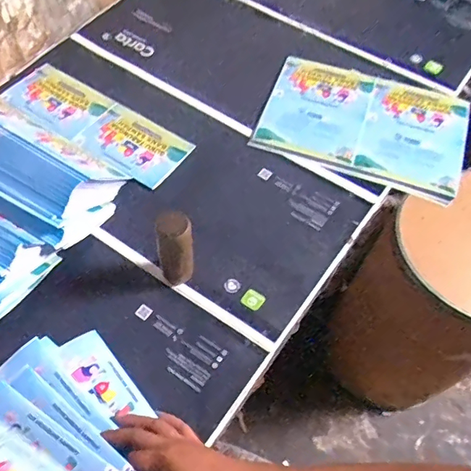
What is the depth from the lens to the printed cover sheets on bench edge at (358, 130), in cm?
73.6
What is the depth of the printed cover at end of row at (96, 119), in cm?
72.4
